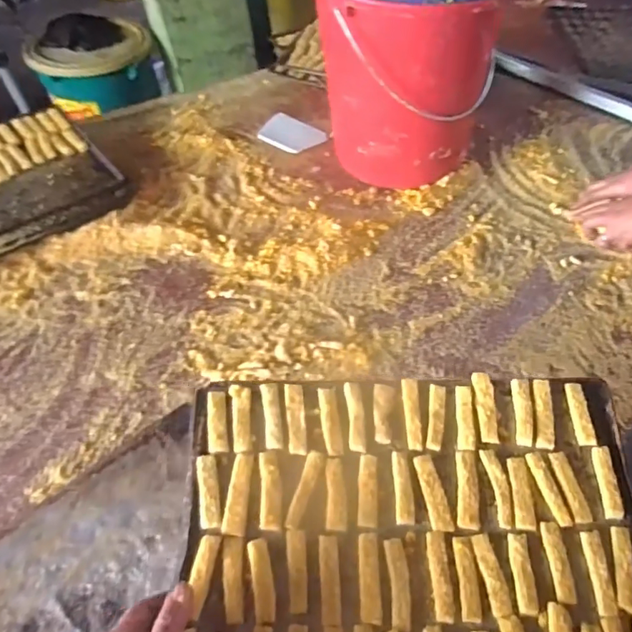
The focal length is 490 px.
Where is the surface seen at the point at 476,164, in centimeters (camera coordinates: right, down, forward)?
(34.3, -31.5, 103.4)

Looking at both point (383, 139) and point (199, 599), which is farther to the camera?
point (383, 139)

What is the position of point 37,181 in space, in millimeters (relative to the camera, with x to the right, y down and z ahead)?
(-506, -240, 1023)

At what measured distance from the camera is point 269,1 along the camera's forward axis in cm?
243.1

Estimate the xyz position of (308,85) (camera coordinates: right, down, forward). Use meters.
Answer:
(-0.006, -0.556, 1.286)

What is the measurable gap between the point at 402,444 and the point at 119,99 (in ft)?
6.632

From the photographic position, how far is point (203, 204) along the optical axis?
99.5 centimetres

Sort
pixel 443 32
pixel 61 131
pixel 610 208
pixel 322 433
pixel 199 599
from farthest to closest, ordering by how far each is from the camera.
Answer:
pixel 61 131
pixel 610 208
pixel 443 32
pixel 322 433
pixel 199 599

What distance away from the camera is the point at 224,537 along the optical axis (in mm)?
446

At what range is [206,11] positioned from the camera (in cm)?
202.7

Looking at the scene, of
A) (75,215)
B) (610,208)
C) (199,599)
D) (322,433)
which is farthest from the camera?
(75,215)

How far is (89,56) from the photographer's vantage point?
2.024m

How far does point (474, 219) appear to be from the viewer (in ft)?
3.050

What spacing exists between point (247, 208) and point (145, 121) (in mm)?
403

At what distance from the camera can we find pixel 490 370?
71.0cm

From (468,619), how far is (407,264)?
59.8cm

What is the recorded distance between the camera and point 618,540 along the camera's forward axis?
398 millimetres

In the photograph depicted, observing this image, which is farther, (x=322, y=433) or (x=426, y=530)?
(x=322, y=433)

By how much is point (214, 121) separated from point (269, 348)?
0.667 metres

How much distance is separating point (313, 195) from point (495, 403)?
2.064ft

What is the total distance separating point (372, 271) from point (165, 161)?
533 millimetres

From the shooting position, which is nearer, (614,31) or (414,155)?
(414,155)

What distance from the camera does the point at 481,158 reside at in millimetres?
1058
